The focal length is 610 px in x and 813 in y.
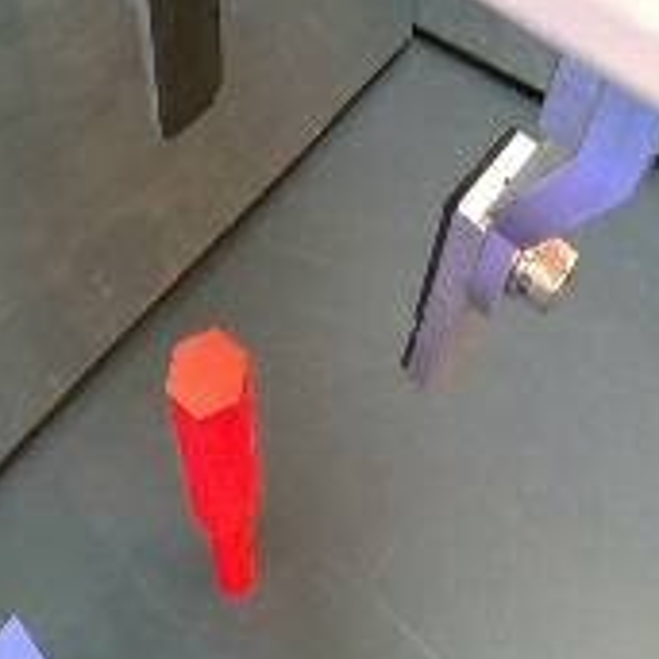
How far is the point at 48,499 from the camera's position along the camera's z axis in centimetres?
24.5

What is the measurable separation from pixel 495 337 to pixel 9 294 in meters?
0.223

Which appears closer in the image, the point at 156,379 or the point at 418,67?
the point at 156,379

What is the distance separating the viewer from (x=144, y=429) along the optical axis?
265mm

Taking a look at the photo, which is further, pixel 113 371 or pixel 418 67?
pixel 418 67

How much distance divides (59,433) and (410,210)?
0.203m

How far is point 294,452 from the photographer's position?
26.3cm

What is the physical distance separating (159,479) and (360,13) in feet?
0.825

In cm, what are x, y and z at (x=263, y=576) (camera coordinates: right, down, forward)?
(-2.6, 7.3, 23.6)

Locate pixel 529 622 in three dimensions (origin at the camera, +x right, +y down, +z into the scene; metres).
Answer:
(0.074, 0.082, 0.235)

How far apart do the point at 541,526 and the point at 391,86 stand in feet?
0.762

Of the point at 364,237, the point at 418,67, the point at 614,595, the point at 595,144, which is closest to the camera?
the point at 595,144

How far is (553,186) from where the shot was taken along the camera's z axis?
103 millimetres

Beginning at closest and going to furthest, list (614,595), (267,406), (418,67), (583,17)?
(583,17)
(614,595)
(267,406)
(418,67)

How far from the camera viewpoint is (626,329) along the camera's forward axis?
12.07 inches

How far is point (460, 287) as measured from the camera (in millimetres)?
120

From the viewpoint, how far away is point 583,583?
9.58 inches

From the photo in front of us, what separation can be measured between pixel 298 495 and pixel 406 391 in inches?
2.52

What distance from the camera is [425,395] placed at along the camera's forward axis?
28.2 cm

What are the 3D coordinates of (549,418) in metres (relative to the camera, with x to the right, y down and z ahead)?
(0.096, 0.030, 0.279)

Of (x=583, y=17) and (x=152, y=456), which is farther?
(x=152, y=456)

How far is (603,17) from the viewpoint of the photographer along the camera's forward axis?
0.220 feet

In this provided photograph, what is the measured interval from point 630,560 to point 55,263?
0.840 feet
